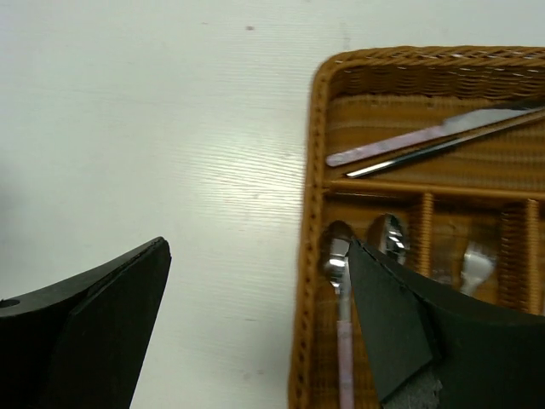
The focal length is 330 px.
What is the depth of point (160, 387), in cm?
34.4
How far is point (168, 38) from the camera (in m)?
0.391
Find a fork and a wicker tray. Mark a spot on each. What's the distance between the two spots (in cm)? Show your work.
Fork: pixel (479, 260), depth ≈ 30.9 cm
Wicker tray: pixel (375, 94), depth ≈ 34.7 cm
Difference across the image ≈ 18.9 cm
Depth difference = 34.7 − 30.9 = 3.8 cm
Straight-line distance = √(difference across the image² + depth difference²) = √(18.9² + 3.8²) = 19.3 cm
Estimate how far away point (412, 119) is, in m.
0.341
